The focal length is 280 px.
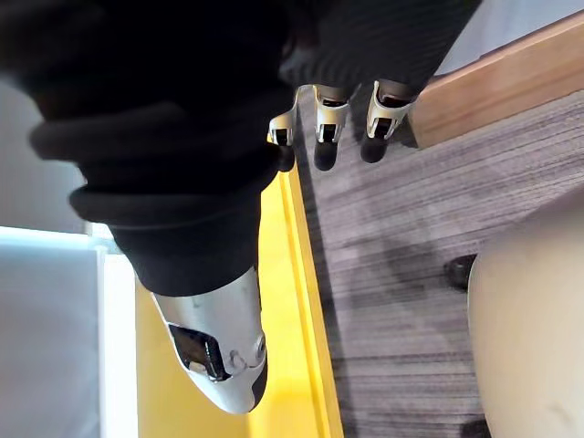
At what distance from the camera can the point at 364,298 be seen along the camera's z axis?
1.998 ft

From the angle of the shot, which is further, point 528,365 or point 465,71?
point 465,71

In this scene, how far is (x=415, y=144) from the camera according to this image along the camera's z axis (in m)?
0.598

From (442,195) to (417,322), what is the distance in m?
0.259

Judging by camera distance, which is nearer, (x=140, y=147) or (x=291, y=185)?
(x=140, y=147)

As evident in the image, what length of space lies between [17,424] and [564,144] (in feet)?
4.360

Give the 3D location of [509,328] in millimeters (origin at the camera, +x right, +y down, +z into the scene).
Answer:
(98, 44, 121)

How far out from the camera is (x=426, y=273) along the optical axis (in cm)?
55.6

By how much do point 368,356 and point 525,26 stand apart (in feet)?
1.941

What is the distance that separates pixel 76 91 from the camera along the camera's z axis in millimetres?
35

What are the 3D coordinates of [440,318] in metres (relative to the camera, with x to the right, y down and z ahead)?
(0.297, 0.172, 0.535)

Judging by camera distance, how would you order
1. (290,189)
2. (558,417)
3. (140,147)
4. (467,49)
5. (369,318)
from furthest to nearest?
(369,318) → (290,189) → (467,49) → (558,417) → (140,147)

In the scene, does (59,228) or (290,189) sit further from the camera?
(59,228)

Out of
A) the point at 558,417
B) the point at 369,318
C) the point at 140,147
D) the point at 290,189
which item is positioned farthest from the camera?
the point at 369,318

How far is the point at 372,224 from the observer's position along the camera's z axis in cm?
62.2

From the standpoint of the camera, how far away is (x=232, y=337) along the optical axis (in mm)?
62

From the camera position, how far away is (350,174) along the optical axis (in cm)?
66.4

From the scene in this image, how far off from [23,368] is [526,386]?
102.5 centimetres

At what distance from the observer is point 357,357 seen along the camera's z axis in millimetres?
598

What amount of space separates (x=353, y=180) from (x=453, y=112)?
23.6 centimetres

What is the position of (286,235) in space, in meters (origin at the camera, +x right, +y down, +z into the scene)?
(0.001, 0.012, 0.486)

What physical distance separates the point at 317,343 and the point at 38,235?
2.860ft

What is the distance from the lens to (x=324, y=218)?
683 millimetres
